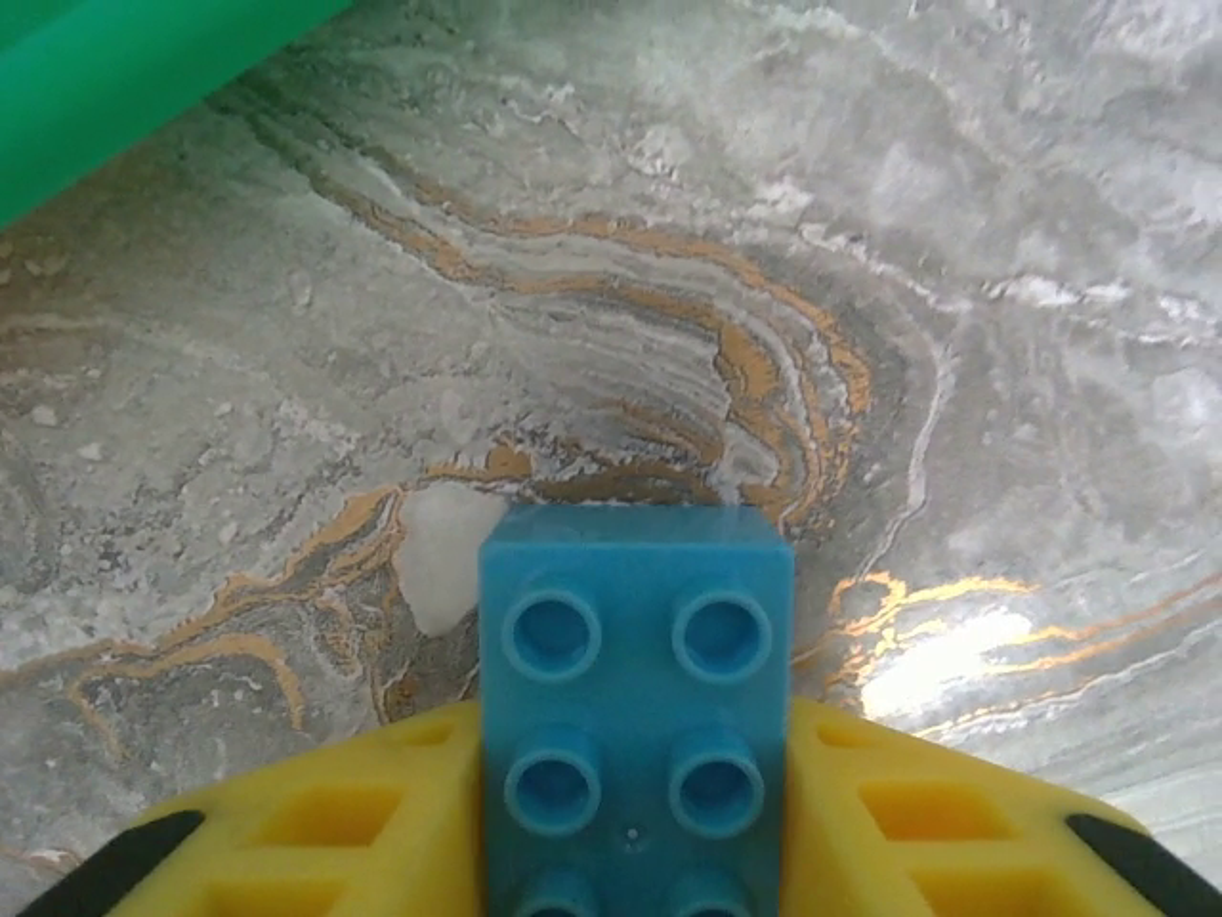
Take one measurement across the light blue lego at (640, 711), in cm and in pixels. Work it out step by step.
Physical span ~ 3.1 cm
Opposite edges: (484, 711), (785, 711)
Span in the image = 785 - 484 = 301 px
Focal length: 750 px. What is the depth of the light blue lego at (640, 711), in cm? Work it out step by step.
Distance = focal length * physical span / span in the image = 750 * 3.1 / 301 = 7.7 cm
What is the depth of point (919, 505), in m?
0.094
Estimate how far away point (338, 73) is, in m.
0.086
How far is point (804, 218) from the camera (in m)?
0.089
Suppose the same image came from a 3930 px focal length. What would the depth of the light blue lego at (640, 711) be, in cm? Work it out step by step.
Distance = focal length * physical span / span in the image = 3930 * 3.1 / 301 = 40.5 cm
